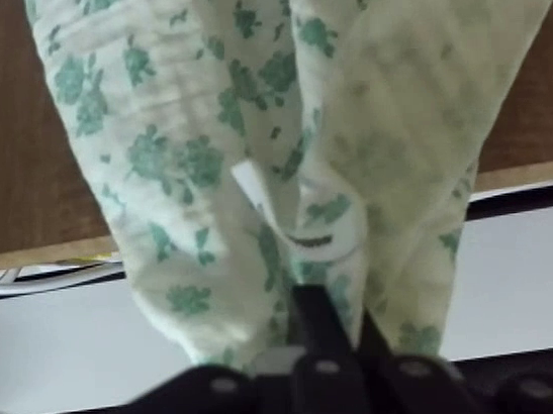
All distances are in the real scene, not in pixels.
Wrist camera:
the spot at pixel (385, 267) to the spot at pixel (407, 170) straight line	23 millimetres.
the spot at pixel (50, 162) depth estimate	236 millimetres.
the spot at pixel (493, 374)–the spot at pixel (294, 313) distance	537 millimetres.
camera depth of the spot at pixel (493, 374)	650 millimetres.
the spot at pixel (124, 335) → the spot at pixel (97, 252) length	415 millimetres.
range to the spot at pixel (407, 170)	175 millimetres.
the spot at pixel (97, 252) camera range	221 millimetres.
